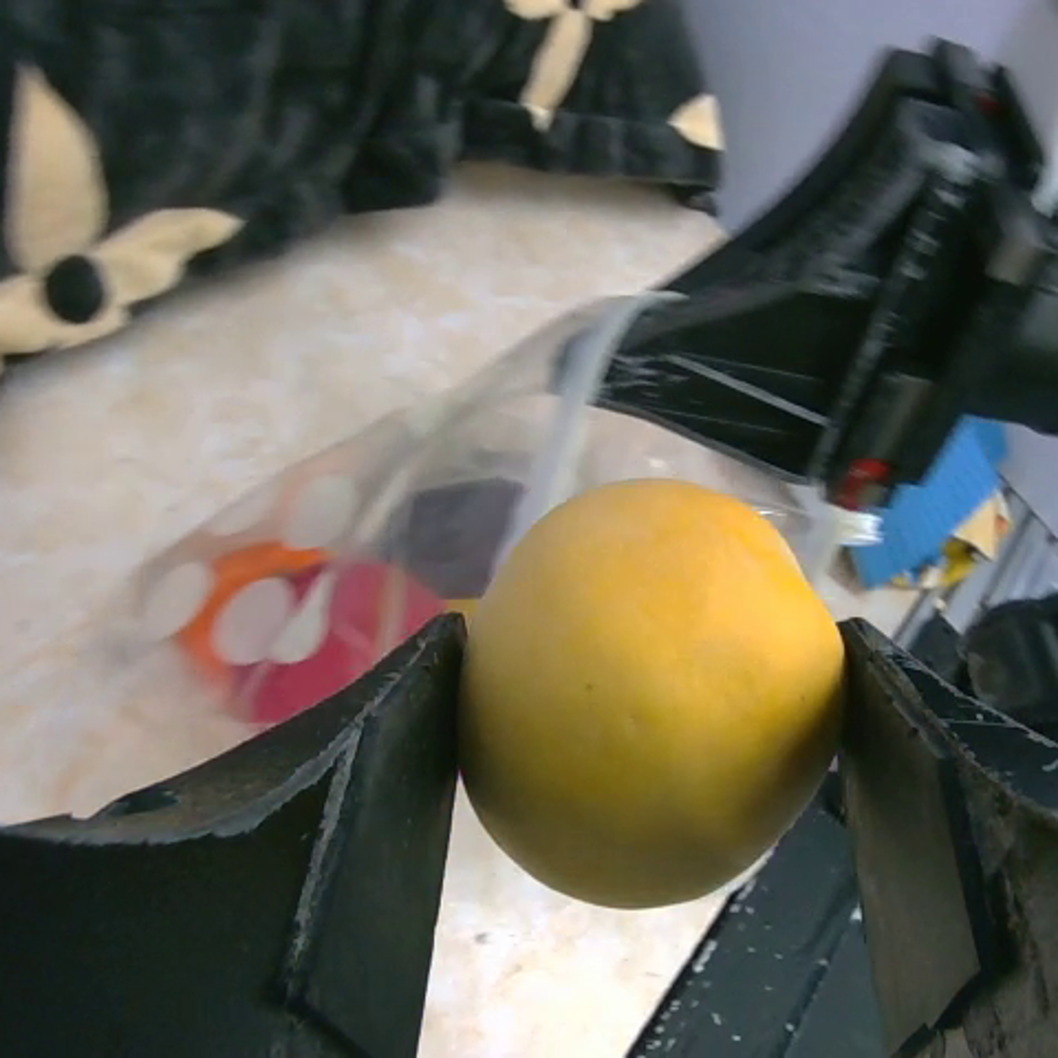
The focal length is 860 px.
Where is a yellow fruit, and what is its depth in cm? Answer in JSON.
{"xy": [653, 677], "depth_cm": 11.0}
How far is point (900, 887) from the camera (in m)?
0.10
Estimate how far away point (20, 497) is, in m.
0.37
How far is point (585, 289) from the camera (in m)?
0.62
